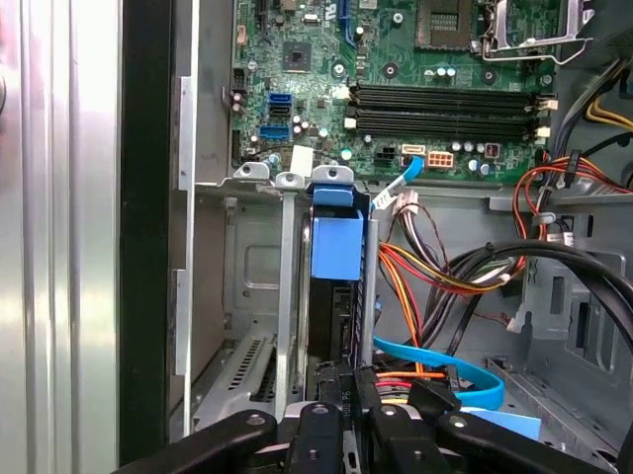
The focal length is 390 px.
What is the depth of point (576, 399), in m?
0.257
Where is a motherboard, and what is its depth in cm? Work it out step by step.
Position in the image: (374, 84)
Edges: (230, 91), (551, 91)
Span in pixels = 551 − 230 = 321 px
Actual span ≈ 24.3 cm
Depth = focal length × actual span / span in pixels = 390 × 24.3 / 321 = 29.5 cm
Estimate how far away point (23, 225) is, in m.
0.327
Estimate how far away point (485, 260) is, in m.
0.266
